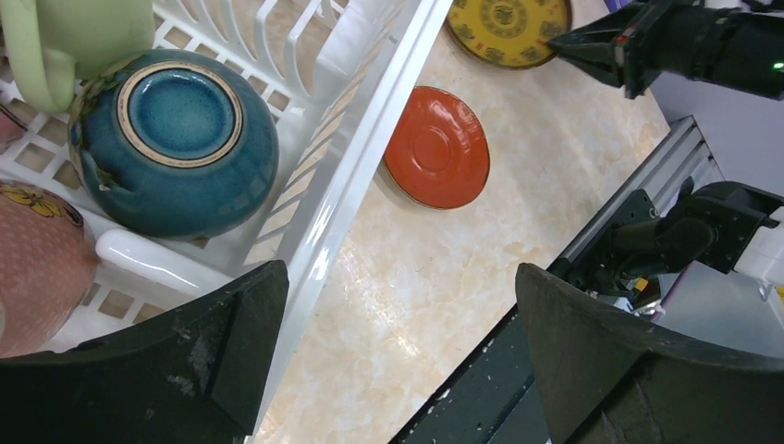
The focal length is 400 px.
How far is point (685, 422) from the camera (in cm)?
6.1
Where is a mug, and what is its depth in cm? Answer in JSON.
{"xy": [74, 42], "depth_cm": 21.6}
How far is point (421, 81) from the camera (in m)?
0.394
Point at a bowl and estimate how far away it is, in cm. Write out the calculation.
Pixel: (176, 139)
Opposite edges: (162, 237), (184, 52)
Size in the image = √((184 − 162)² + (237 − 52)²) = 186 px
Actual size ≈ 10.7 cm
Depth = focal length × actual size / size in the image = 400 × 10.7 / 186 = 23.0 cm
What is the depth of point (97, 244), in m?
0.168
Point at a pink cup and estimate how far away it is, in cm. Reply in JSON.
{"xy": [37, 268], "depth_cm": 14.8}
